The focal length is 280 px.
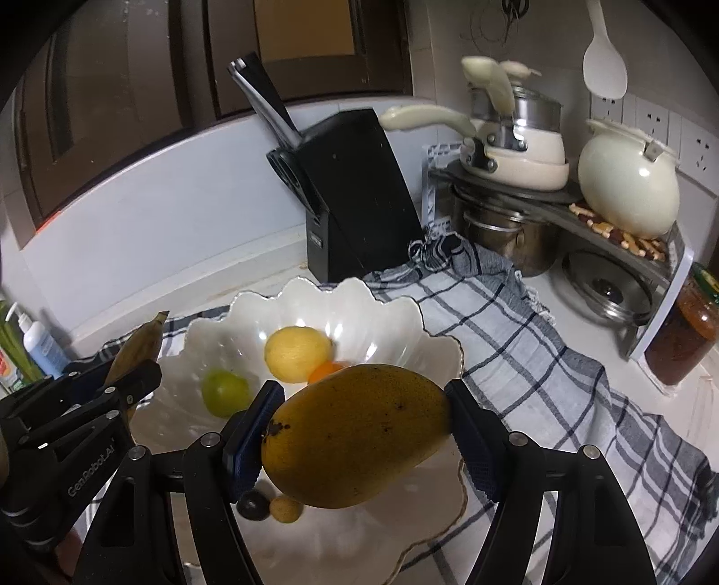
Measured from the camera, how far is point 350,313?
27.7 cm

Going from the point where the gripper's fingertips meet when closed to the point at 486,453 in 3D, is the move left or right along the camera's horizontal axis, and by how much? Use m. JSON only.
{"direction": "right", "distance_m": 0.035}

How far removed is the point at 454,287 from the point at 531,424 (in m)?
0.208

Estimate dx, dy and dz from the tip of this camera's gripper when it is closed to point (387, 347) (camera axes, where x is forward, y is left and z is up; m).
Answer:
(0.129, -0.021, 0.001)

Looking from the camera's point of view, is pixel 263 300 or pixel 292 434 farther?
pixel 263 300

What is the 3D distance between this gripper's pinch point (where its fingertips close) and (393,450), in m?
0.047

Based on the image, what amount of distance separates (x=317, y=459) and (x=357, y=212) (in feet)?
0.972

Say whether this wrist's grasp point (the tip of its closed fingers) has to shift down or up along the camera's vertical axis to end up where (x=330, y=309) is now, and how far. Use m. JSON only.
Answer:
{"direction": "up", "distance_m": 0.036}

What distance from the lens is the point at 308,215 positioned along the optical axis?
36.8 cm

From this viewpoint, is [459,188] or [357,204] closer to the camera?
[357,204]

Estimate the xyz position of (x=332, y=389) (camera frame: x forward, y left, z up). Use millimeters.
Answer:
(95, 11, -28)

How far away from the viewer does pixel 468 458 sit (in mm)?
81

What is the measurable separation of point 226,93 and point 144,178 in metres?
0.181

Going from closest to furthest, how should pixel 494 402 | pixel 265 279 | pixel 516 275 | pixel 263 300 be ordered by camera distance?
pixel 494 402, pixel 263 300, pixel 516 275, pixel 265 279

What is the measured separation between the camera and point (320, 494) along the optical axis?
0.242 ft

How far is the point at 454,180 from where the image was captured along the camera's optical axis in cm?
36.2

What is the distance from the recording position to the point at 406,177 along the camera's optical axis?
40.0 centimetres

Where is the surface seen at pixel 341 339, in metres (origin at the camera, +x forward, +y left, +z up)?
(0.279, 0.022, -0.031)

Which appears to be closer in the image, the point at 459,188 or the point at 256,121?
the point at 256,121

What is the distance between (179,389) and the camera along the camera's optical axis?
224mm

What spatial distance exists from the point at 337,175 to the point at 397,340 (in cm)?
19.0

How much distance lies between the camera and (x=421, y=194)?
427mm

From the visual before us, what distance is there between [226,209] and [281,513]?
15.08 inches

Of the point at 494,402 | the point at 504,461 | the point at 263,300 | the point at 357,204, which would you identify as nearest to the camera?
the point at 504,461

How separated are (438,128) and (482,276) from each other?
0.251 m

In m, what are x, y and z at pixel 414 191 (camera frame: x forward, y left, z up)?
(0.420, -0.083, 0.194)

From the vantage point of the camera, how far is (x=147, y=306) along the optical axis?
0.348 m
